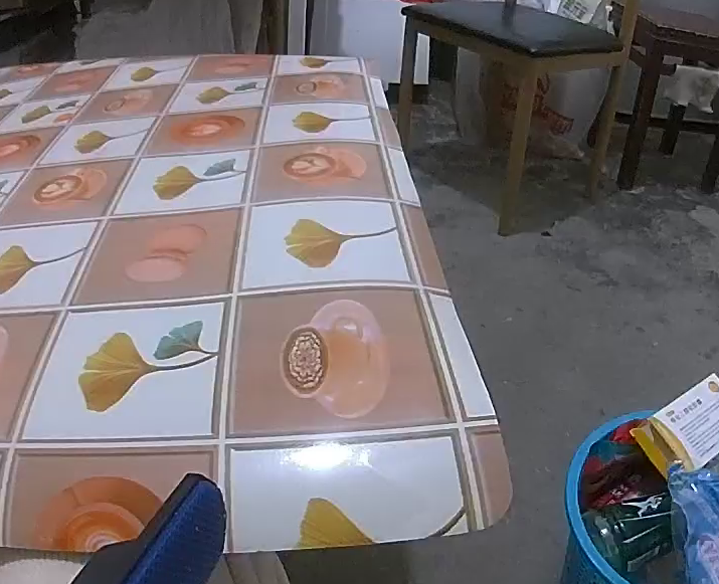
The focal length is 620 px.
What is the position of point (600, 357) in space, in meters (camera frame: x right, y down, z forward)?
(0.405, 0.110, 0.986)

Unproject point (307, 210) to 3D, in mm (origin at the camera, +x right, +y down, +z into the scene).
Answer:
(-34, -52, 395)

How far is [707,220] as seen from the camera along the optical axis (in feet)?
4.54

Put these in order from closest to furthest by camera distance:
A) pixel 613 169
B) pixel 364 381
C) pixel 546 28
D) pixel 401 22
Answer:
1. pixel 364 381
2. pixel 546 28
3. pixel 613 169
4. pixel 401 22

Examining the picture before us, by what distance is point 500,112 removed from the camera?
1.62 m

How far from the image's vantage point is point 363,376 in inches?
10.93

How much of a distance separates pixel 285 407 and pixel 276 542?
6.1 cm

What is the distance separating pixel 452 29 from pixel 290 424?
114.8 cm

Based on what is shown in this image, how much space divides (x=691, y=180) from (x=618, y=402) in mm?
984

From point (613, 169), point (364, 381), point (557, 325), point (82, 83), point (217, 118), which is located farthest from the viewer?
point (613, 169)

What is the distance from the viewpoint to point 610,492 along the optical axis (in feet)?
1.89

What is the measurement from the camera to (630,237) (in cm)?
130.5

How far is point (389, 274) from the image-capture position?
13.45 inches

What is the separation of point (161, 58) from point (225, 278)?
0.51 m

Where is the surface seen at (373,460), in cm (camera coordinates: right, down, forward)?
(0.5, 6.8, 24.5)

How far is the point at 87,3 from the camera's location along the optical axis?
1.58 metres

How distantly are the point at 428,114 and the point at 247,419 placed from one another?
1726 mm

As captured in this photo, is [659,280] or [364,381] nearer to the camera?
[364,381]

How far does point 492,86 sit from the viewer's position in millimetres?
1585

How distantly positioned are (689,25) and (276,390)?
1490mm

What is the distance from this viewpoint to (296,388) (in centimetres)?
27.2

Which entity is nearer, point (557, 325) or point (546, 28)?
point (557, 325)
